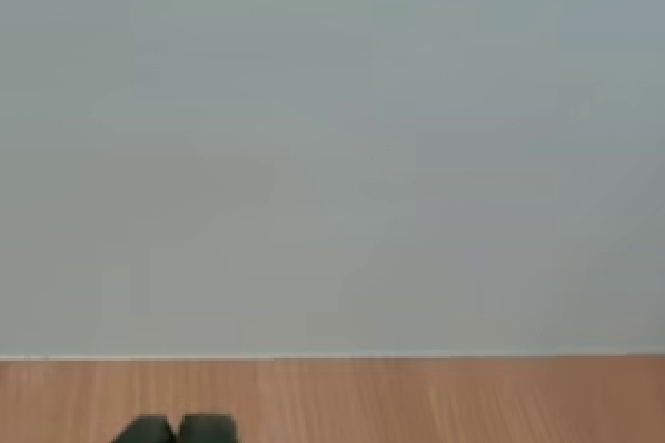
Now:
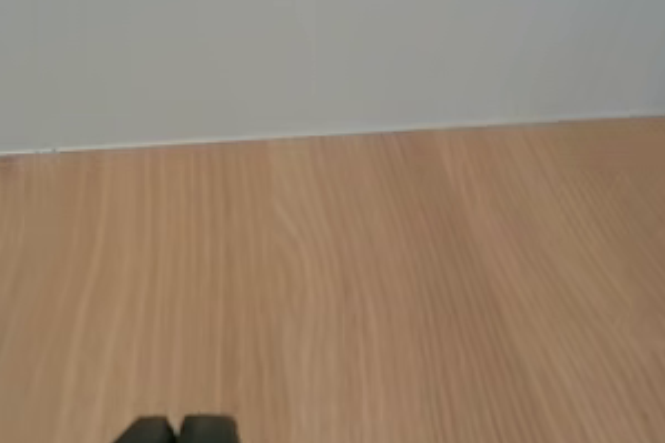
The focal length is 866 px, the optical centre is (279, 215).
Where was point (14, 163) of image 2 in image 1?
[5, 369]
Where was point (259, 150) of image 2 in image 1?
[249, 371]
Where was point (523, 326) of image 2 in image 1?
out of view
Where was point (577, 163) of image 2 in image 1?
[560, 409]
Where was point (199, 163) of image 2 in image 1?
[189, 383]
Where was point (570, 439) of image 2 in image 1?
out of view
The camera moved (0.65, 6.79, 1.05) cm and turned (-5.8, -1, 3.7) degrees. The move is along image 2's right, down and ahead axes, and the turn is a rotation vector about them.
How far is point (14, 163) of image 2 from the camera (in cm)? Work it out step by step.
Same point in image 1: (5, 369)
Lens distortion: small
Corrected for the turn = (5, 369) rotated by (5.8, 1, -3.7) degrees = (33, 296)
Parallax in y = 296 - 163 = 133 px
Pixels from centre = 296 - 215 = 81 px
Depth = (focal length * move down - pixels from centre * move ahead) / parallax = (866 * 6.79 - 81 * 1.05) / 133 = (5880.14 - 85.05) / 133 = 5795.09 / 133 = 43.6 cm
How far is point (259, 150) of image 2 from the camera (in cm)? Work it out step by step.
Same point in image 1: (249, 371)
Lens distortion: small
Corrected for the turn = (249, 371) rotated by (5.8, 1, -3.7) degrees = (272, 283)
Parallax in y = 283 - 150 = 133 px
Pixels from centre = 283 - 215 = 68 px
Depth = (focal length * move down - pixels from centre * move ahead) / parallax = (866 * 6.79 - 68 * 1.05) / 133 = (5880.14 - 71.4) / 133 = 5808.74 / 133 = 43.7 cm
